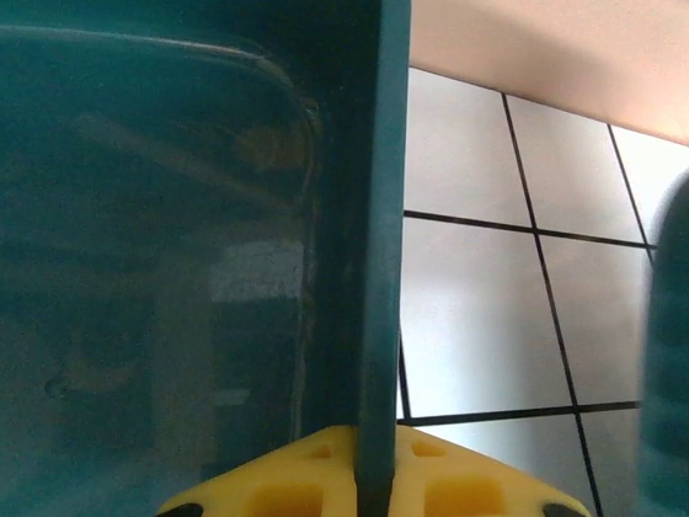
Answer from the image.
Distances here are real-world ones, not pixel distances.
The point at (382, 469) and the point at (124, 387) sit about 8.3 cm from each other.
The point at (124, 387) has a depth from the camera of 12.5 cm.
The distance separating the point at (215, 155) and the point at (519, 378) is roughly 17.7 cm.
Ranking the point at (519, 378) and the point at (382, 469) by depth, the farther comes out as the point at (519, 378).
